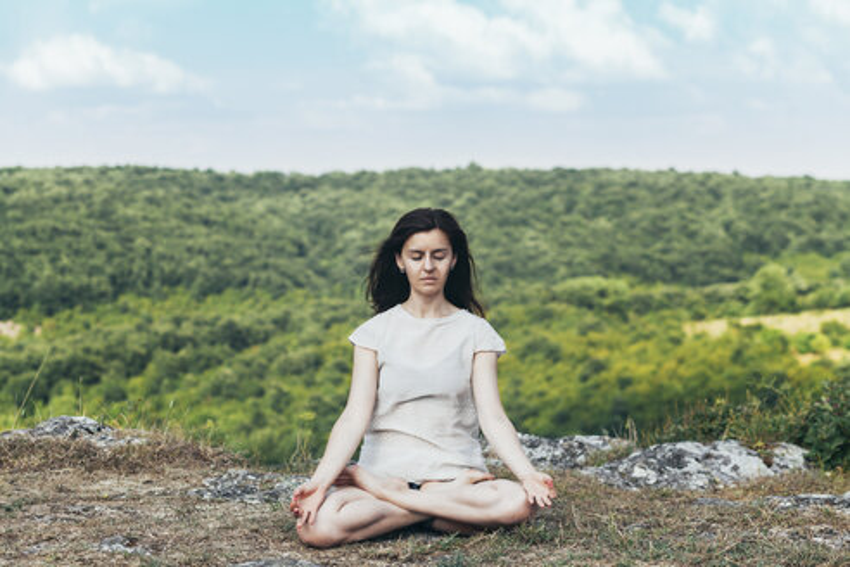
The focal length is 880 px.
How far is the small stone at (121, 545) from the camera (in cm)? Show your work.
Edge pixels: (98, 546), (149, 549)
Real size ~ 23.0 cm
Size in the image = sqrt((149 - 98)**2 + (549 - 546)**2) = 51 px
Distance from the camera = focal length * real size / size in the image = 880 * 23.0 / 51 = 396.9 cm
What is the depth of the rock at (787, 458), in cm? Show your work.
Edge pixels: (771, 453), (808, 453)
Real size ~ 30.7 cm
Size in the image = 808 - 771 = 37 px
Distance from the camera = focal length * real size / size in the image = 880 * 30.7 / 37 = 730.2 cm
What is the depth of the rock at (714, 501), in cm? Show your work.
Edge pixels: (694, 500), (740, 504)
Real size ~ 27.3 cm
Size in the image = sqrt((740 - 694)**2 + (504 - 500)**2) = 46 px
Distance from the camera = focal length * real size / size in the image = 880 * 27.3 / 46 = 522.3 cm
